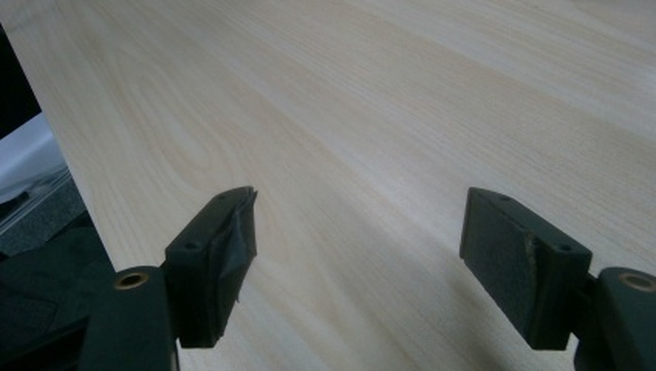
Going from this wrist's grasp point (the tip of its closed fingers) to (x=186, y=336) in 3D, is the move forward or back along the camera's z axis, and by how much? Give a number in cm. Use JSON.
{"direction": "back", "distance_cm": 4.4}

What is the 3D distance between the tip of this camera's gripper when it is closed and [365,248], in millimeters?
30

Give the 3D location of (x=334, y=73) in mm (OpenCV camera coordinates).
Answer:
(4, -61, 183)

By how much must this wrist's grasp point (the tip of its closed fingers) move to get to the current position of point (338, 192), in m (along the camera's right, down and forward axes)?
(-0.004, -0.003, 0.037)

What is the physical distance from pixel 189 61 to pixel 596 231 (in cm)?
23.3

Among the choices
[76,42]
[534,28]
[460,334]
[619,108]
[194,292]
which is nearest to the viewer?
[194,292]

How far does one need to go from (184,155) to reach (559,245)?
171 mm

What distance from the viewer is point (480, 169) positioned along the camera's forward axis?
0.138 metres

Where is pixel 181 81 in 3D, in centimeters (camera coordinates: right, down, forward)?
(-9.2, -6.6, 21.1)

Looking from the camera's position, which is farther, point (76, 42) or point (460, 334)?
point (76, 42)

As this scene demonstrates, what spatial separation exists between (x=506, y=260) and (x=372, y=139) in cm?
9.0

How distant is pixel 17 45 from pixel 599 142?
0.414 m

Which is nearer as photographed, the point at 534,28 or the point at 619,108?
the point at 619,108

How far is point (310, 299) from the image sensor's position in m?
0.131

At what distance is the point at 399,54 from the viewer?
0.178m

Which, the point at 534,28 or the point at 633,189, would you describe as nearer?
the point at 633,189

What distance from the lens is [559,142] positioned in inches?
5.33

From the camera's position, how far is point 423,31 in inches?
7.14

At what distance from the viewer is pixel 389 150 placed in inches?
6.01

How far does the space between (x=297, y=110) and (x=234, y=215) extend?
10.7cm

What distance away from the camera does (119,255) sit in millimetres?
161

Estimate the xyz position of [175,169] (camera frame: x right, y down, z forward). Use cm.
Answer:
(-8.1, -0.9, 17.9)

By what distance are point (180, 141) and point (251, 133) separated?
0.044 meters

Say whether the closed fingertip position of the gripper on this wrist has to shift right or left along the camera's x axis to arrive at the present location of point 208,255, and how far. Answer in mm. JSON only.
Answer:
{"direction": "left", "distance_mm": 32}

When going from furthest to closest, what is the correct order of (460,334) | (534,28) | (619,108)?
(534,28) → (619,108) → (460,334)

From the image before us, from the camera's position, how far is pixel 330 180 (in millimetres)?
153

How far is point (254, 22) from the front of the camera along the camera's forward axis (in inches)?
8.75
